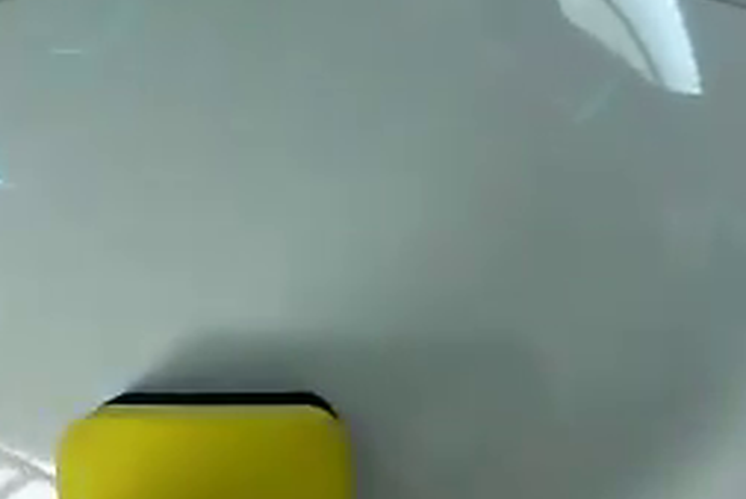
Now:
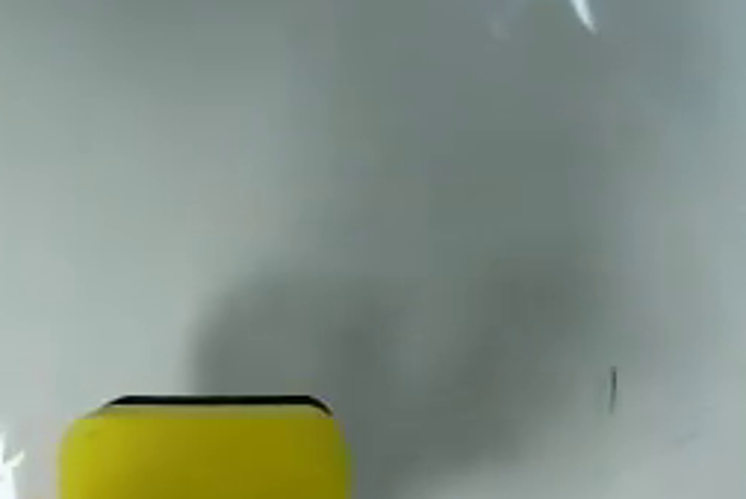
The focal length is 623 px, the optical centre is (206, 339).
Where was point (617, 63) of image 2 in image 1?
[632, 482]
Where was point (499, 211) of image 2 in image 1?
out of view
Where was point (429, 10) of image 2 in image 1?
hidden
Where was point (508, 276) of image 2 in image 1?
out of view
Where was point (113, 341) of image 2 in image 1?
out of view
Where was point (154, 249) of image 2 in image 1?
out of view
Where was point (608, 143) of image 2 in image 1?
out of view
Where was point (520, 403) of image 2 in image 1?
out of view
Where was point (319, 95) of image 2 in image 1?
out of view
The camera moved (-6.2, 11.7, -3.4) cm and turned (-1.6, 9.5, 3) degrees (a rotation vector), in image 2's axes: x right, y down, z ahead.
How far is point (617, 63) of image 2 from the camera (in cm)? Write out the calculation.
Match in image 1: (632, 482)
Lens distortion: too large to triangulate
Estimated depth ~ 16.1 cm
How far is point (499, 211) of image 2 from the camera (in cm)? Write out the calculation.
Match in image 1: out of view, so can't triangulate
Estimated depth ~ 16.3 cm
